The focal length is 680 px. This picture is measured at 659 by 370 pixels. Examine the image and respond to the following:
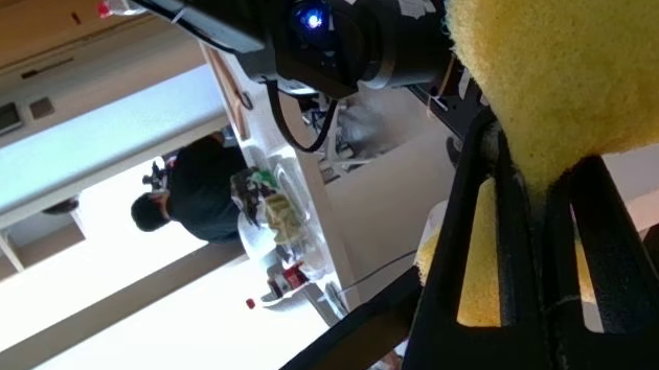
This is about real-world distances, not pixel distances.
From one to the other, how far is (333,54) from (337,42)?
0.44 inches

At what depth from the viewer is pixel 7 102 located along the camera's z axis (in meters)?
3.529

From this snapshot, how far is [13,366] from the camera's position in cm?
395.6

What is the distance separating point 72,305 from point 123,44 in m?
1.527

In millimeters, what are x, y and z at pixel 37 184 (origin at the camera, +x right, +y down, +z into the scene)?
(-1353, -11, 3526)

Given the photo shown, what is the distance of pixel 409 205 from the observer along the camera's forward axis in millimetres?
1892

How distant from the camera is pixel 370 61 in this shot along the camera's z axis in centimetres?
59.4

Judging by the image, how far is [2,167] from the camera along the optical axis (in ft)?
11.186

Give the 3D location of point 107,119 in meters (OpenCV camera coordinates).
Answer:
(-1.039, -0.321, 3.493)

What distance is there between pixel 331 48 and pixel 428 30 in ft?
0.307

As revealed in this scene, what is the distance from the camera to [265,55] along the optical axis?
55.8 cm

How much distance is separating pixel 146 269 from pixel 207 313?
52.7 cm

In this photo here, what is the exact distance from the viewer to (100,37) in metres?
3.786

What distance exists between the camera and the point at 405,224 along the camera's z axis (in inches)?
71.93

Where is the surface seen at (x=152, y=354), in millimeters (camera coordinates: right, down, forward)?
(-918, 902, 3909)

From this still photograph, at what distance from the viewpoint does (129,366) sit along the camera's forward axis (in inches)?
152.90

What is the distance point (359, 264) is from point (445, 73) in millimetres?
1162

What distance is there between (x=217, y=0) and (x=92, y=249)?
409.2 cm
